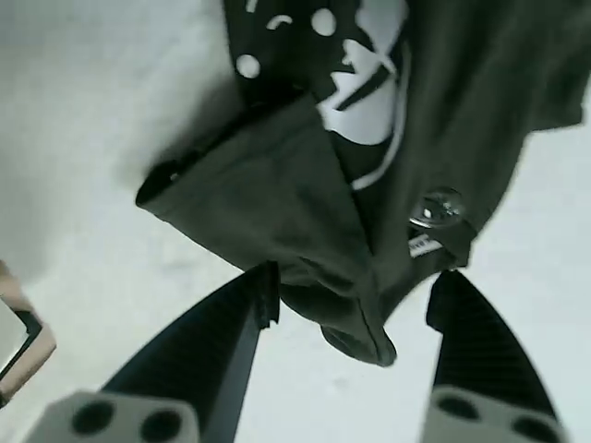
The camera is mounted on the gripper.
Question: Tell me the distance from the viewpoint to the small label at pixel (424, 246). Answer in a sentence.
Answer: The camera depth at the small label at pixel (424, 246) is 25.5 cm.

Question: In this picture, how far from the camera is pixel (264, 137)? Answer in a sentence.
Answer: Along the camera's viewing axis, pixel (264, 137) is 19.9 cm out.

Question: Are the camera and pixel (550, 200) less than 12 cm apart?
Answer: No.

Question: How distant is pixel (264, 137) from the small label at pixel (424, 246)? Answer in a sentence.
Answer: Pixel (264, 137) lies at a distance from the small label at pixel (424, 246) of about 12.2 cm.

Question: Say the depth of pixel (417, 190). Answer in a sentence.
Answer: The distance from the camera to pixel (417, 190) is 23.1 cm.

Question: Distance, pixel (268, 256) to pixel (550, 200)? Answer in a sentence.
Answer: The actual distance between pixel (268, 256) and pixel (550, 200) is close to 18.9 cm.

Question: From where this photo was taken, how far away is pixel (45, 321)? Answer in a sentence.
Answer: Pixel (45, 321) sits 24.5 cm from the camera.

